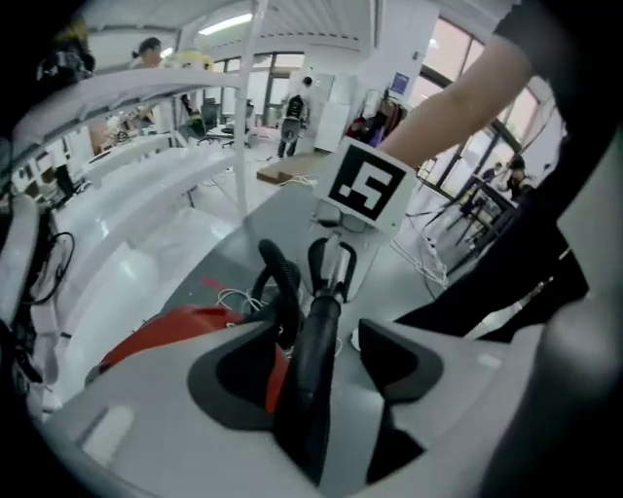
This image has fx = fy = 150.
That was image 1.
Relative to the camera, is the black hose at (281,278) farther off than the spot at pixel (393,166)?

yes

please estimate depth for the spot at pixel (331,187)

5.0 in

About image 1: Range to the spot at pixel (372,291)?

28.0 in

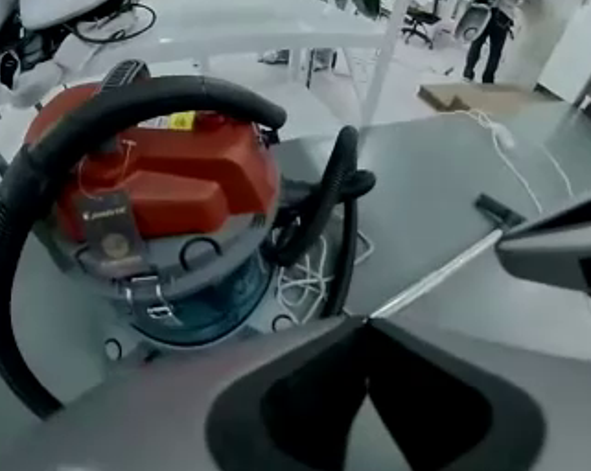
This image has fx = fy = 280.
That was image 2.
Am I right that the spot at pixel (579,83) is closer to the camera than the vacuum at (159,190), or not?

no

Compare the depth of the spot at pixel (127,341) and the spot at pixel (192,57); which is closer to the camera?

the spot at pixel (127,341)

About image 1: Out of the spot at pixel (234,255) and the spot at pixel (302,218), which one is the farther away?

the spot at pixel (302,218)

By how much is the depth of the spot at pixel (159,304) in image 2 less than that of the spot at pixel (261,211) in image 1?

24.3 in

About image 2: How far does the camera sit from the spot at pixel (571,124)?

55.8 in

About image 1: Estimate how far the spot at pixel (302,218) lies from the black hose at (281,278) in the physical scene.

28.3 in

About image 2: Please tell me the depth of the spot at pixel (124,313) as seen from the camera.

17.8 in

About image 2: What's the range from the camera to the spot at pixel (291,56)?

52.9 in

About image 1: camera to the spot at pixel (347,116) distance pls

89.4 in

